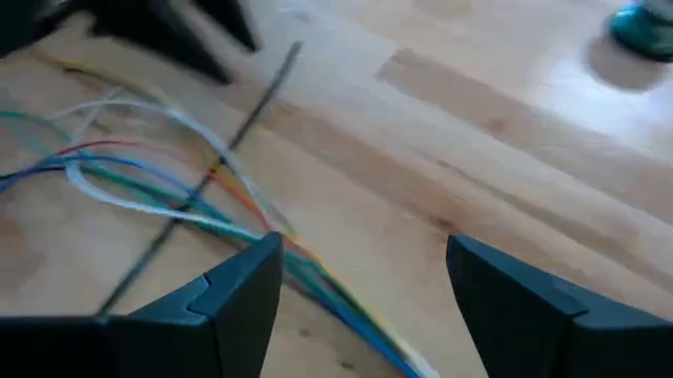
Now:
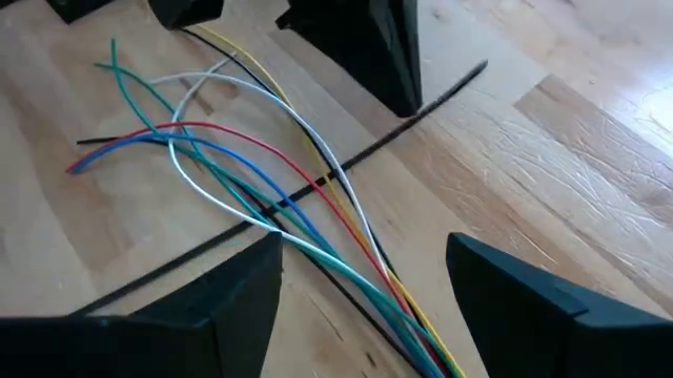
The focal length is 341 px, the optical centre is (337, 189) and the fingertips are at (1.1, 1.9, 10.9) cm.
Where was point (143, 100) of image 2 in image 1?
[39, 135]
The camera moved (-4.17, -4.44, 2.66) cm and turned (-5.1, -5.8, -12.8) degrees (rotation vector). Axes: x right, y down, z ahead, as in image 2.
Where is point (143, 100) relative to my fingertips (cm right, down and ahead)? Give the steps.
Match in image 1: (39, 135)
Lens distortion: small
Without the rotation = (39, 135) rotated by (5.1, 5.8, 12.8) degrees = (109, 51)
Parallax in y = 51 − 100 = -49 px
Pixels from centre = 51 − 189 = -138 px
Depth = (focal length × move down − pixels from centre × move ahead) / parallax = (341 × (-4.44) − (-138) × 2.66) / (-49) = (-1514.04 − (-367.08)) / (-49) = -1146.96 / (-49) = 23.4 cm
Right of the camera ≈ -13.5 cm
Down from the camera ≈ -6.2 cm
Offset = (right, down, depth) − fingertips = (-13.5, -6.2, 23.4) − (1.1, 1.9, 10.9) = (-14.6, -8.1, 12.5) cm
Between the fingers? no
